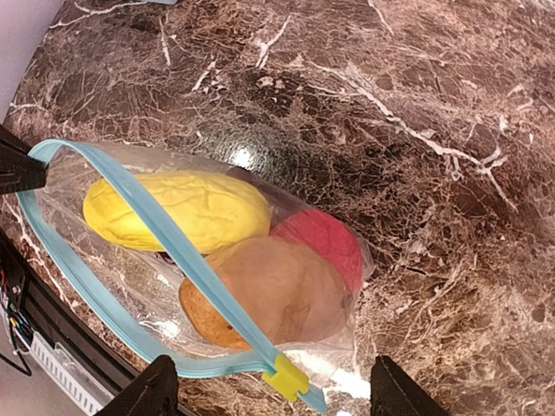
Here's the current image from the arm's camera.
1. Less than 0.18 meters from the camera: is that where pixel (305, 48) is?
no
2. Tell me which of pixel (406, 72) and pixel (76, 362) is more distant from the lens.
pixel (76, 362)
3. Need to know if pixel (71, 77) is further from the camera than pixel (513, 104).
yes
4. Find the distance between pixel (483, 240) and the camera. Round it.
0.23 meters
5. Less than 0.5 meters from the camera: is that where pixel (484, 273) is?
yes
6. So how far is pixel (305, 48) from pixel (71, 77)? Round it.
0.34 meters
